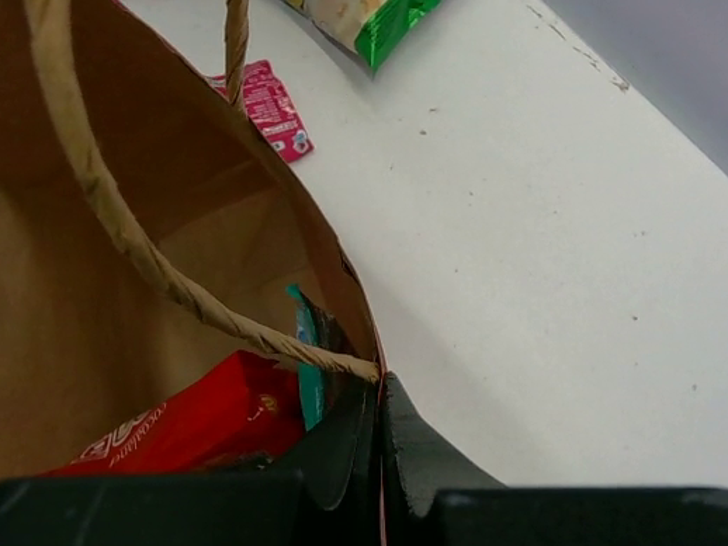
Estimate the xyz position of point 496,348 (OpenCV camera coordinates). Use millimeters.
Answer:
(108, 62, 444)

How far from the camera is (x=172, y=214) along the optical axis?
15.26 inches

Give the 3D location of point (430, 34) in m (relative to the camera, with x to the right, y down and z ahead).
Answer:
(0.064, -0.229, 0.540)

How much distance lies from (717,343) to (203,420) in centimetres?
44.8

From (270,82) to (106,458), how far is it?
1.154 feet

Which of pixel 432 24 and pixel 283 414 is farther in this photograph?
pixel 432 24

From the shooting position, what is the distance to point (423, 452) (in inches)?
3.46

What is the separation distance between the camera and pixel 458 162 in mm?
497

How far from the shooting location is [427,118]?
0.509 m

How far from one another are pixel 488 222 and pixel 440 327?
106mm

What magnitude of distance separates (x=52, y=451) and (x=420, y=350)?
25.8cm

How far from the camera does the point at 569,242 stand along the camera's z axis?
0.484 meters

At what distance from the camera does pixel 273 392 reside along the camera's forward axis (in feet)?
0.716

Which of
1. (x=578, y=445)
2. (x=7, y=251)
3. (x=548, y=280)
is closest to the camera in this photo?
(x=7, y=251)

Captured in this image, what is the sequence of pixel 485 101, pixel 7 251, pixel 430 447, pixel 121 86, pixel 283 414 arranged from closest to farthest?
pixel 430 447
pixel 283 414
pixel 121 86
pixel 7 251
pixel 485 101

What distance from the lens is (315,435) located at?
0.097 metres

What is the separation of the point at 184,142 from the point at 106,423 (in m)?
0.175

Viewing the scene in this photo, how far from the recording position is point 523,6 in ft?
1.861

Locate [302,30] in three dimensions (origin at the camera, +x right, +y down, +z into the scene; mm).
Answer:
(-56, -224, 524)

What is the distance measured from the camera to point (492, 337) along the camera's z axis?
0.447 meters

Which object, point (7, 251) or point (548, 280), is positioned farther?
point (548, 280)

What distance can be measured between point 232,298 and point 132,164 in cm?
11.9
